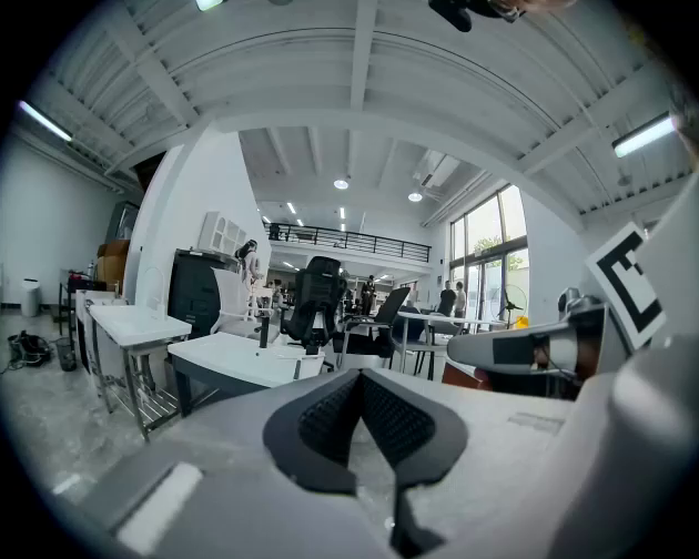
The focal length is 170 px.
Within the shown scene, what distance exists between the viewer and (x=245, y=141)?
13.683 feet

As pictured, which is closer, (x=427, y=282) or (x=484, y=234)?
(x=484, y=234)

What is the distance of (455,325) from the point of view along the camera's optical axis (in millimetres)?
1838

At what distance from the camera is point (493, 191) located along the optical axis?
3.538 m

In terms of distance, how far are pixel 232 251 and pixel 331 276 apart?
268.6 cm

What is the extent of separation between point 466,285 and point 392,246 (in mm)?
3124

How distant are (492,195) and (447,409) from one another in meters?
6.040

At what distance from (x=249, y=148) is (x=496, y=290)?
29.163 ft

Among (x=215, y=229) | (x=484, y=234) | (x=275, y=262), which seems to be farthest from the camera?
(x=275, y=262)

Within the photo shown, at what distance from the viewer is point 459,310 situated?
351.8 cm

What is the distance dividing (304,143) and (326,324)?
6021 millimetres

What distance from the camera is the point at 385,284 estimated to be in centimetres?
689.7

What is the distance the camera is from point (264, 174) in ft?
19.316

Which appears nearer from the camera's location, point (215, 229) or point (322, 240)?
point (215, 229)

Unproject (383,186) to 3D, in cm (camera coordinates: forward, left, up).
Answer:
(595.1, -129.7, 360.5)

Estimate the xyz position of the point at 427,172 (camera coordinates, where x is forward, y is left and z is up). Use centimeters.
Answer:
(409.9, -224.1, 311.3)

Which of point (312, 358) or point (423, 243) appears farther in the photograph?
point (423, 243)

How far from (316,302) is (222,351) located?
3.041 ft

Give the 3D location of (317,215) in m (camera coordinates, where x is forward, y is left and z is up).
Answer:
(6.831, 1.350, 2.722)

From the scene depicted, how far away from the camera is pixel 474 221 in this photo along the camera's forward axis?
456.3cm

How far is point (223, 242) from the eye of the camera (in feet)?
8.700

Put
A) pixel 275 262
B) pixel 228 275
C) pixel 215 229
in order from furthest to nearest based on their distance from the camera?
pixel 275 262 > pixel 215 229 > pixel 228 275

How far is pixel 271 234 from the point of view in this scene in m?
6.604
